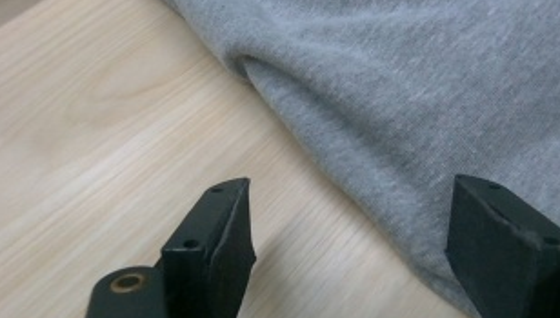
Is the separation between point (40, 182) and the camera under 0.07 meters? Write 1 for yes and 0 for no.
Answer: 0
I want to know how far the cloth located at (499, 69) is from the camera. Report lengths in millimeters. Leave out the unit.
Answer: 115
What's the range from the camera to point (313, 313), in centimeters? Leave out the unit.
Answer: 10.5
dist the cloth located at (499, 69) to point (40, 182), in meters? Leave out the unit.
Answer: 0.158
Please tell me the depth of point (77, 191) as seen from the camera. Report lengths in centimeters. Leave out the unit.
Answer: 14.2
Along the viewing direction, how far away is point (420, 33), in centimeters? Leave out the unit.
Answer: 12.9
